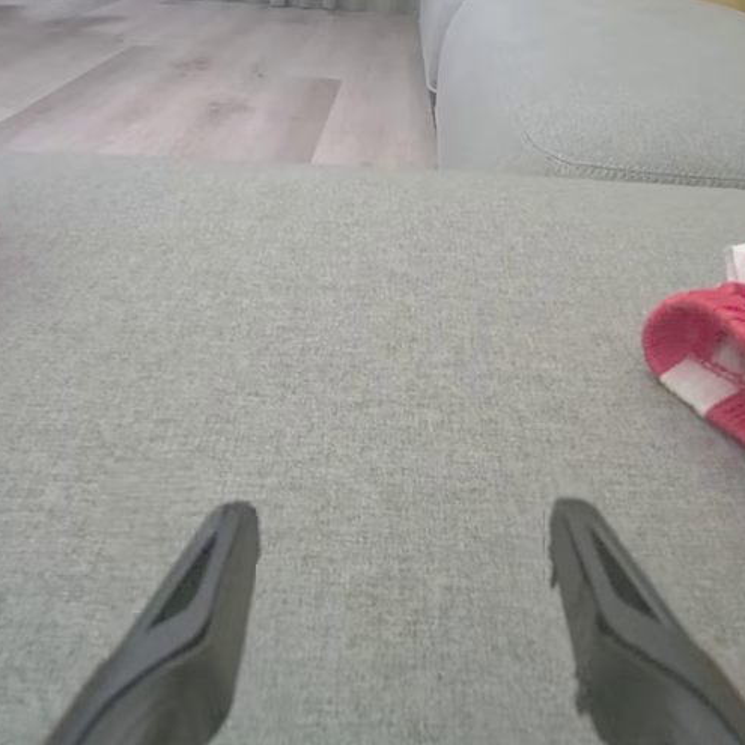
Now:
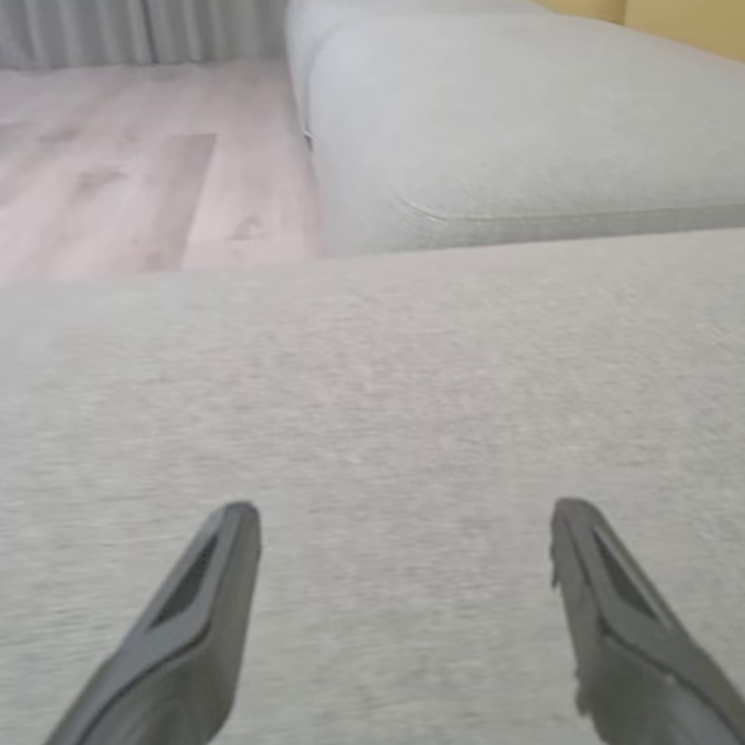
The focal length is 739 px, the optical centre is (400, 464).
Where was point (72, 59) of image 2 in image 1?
out of view
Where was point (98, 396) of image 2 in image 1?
[309, 224]
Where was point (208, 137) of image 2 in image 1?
[332, 83]
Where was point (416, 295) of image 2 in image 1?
[558, 196]
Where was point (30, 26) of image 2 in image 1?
out of view
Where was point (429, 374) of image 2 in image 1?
[570, 243]
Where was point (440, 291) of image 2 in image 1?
[578, 196]
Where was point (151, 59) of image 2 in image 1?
[284, 1]
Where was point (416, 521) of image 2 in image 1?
[558, 325]
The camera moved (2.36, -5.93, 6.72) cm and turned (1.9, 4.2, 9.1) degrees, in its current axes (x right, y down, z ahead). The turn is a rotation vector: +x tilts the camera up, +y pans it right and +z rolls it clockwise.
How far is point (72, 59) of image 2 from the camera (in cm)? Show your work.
Match in image 1: out of view, so can't triangulate
Estimated depth ≈ 313.3 cm
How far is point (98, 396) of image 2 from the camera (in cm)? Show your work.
Match in image 1: (309, 224)
Lens distortion: small
Corrected for the turn = (309, 224) rotated by (-1.9, -4.2, -9.1) degrees = (220, 269)
Parallax in y = 269 − 396 = -127 px
Pixels from centre = 269 − 464 = -195 px
Depth = (focal length × move down − pixels from centre × move ahead) / parallax = (739 × (-5.93) − (-195) × 6.72) / (-127) = (-4382.27 − (-1310.4)) / (-127) = -3071.87 / (-127) = 24.2 cm
